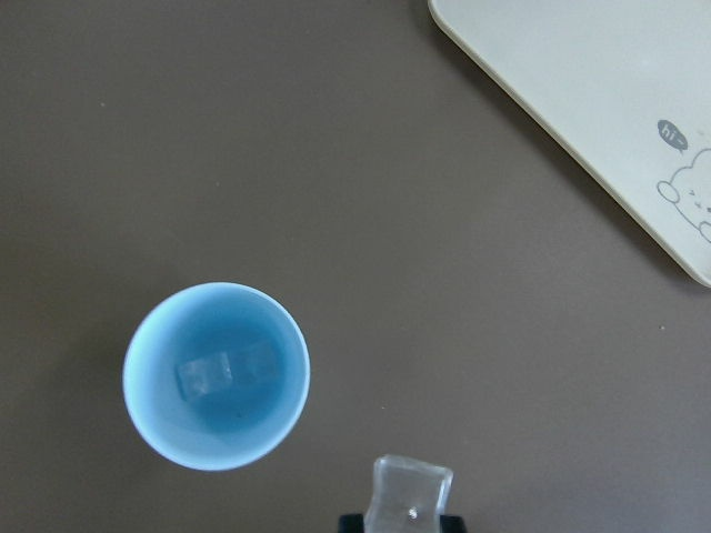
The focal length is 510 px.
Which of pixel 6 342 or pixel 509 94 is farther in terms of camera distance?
pixel 509 94

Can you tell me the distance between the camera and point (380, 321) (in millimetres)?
317

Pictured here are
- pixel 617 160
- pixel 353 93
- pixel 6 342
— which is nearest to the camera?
pixel 6 342

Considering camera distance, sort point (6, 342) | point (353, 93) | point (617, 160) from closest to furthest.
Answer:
1. point (6, 342)
2. point (353, 93)
3. point (617, 160)

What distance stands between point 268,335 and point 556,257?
0.198m

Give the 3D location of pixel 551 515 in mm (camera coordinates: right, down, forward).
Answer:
(119, 153, 313)

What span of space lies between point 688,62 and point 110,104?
41.6cm

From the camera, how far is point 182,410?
273 mm

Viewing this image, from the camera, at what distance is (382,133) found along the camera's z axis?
34.0 centimetres

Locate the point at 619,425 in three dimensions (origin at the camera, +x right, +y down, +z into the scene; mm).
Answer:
(169, 104, 331)

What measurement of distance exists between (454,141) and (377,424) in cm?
19.2

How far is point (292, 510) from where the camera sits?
0.947 ft

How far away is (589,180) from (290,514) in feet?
0.957

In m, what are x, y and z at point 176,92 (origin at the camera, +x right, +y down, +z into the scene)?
(-0.113, -0.108, 0.322)

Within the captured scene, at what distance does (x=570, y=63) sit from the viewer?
37.3cm

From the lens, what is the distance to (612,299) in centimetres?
34.6

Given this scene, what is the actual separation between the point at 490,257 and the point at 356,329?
10.2 centimetres

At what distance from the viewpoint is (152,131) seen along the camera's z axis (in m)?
0.315

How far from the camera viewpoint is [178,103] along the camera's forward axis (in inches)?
12.64

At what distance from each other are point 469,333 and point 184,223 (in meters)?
0.188

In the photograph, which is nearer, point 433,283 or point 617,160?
point 433,283

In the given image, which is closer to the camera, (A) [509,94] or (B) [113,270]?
(B) [113,270]

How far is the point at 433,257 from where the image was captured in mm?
331
